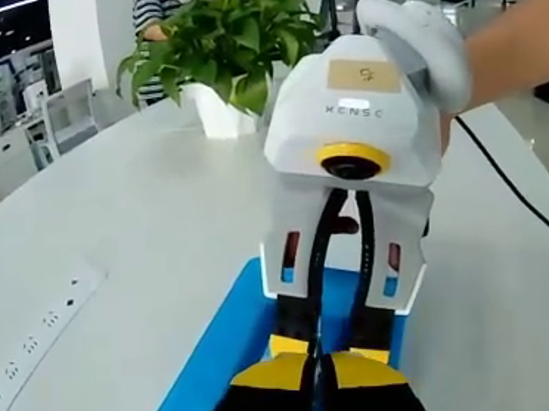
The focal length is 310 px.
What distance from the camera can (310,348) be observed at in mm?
147

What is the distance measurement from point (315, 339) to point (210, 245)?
0.219 m

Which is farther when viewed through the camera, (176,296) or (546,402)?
(176,296)

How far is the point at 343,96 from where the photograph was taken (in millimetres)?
97

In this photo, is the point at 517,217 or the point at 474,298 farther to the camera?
the point at 517,217

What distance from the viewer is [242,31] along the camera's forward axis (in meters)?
0.435

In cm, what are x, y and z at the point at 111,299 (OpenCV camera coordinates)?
(-17.6, 9.7, 29.0)

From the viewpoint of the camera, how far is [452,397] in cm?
16.1

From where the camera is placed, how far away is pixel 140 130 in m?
0.818

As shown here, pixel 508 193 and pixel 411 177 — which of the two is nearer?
pixel 411 177

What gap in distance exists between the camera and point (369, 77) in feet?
0.319

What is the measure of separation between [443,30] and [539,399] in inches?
9.82

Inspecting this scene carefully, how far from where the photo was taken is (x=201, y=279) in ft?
0.995

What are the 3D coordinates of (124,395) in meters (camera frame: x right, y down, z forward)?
(-0.127, 0.150, 0.197)

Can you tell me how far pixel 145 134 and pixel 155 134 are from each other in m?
0.044

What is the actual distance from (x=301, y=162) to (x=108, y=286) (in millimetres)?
289

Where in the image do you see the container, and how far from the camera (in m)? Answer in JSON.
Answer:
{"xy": [213, 360], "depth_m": 0.185}

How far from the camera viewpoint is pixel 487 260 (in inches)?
10.23
